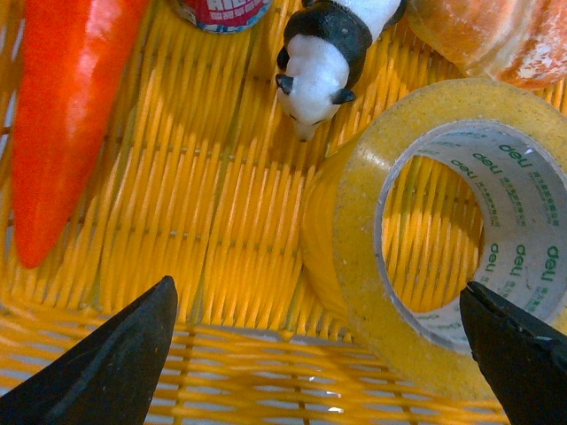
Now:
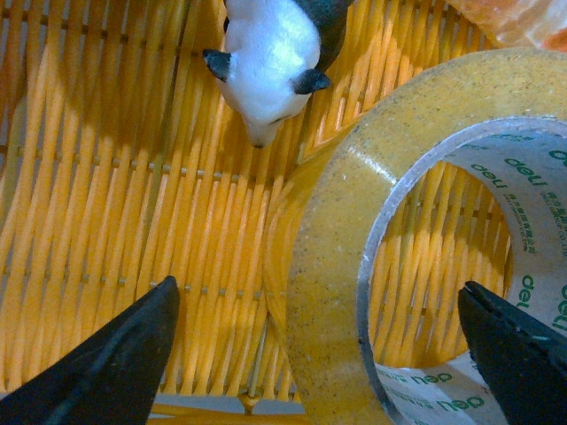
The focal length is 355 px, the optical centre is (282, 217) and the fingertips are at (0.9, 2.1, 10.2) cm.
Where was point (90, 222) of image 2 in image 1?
[177, 193]
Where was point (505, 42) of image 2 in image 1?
[473, 74]
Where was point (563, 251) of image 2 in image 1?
[517, 221]
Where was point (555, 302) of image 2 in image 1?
[512, 258]
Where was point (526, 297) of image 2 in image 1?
[493, 259]
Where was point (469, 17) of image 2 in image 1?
[447, 58]
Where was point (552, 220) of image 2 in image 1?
[508, 199]
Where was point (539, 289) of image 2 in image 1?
[502, 252]
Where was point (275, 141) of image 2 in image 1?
[310, 140]
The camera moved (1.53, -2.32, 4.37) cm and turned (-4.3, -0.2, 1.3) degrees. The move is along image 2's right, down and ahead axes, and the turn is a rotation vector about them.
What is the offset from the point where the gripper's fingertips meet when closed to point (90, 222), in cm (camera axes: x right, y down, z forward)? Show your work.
Same point in image 1: (177, 193)
Lens distortion: small
With the camera's turn undone = (177, 193) rotated by (4.3, 0.2, -1.3) degrees = (177, 168)
Parallax in x = 177 − 90 = 87 px
Pixels from centre = 177 − 282 = -105 px
Depth = (focal length × move right − pixels from centre × move ahead) / parallax = (355 × 1.53 − (-105) × 4.37) / 87 = (543.15 − (-458.85)) / 87 = 1002 / 87 = 11.5 cm
Right of the camera = (x − centre x) × depth / focal length = (90 − 282) × 11.5 / 355 = -6.2 cm
Down from the camera = (y − centre y) × depth / focal length = (222 − 217) × 11.5 / 355 = 0.2 cm
From the fingertips = (right, down, depth) − fingertips = (-6.2, 0.2, 11.5) − (0.9, 2.1, 10.2) = (-7.1, -1.9, 1.3) cm
Is that point where the fingertips would close? no
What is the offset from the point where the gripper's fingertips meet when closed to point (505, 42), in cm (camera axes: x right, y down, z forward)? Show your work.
Same point in image 1: (473, 74)
Lens distortion: small
With the camera's turn undone = (473, 74) rotated by (4.3, 0.2, -1.3) degrees = (478, 37)
Parallax in x = 478 − 505 = -27 px
Pixels from centre = 478 − 282 = 196 px
Depth = (focal length × move right − pixels from centre × move ahead) / parallax = (355 × 1.53 − 196 × 4.37) / (-27) = (543.15 − 856.52) / (-27) = -313.37 / (-27) = 11.6 cm
Right of the camera = (x − centre x) × depth / focal length = (505 − 282) × 11.6 / 355 = 7.3 cm
Down from the camera = (y − centre y) × depth / focal length = (42 − 217) × 11.6 / 355 = -5.7 cm
From the fingertips = (right, down, depth) − fingertips = (7.3, -5.7, 11.6) − (0.9, 2.1, 10.2) = (6.4, -7.8, 1.4) cm
Is that point where the fingertips would close? no
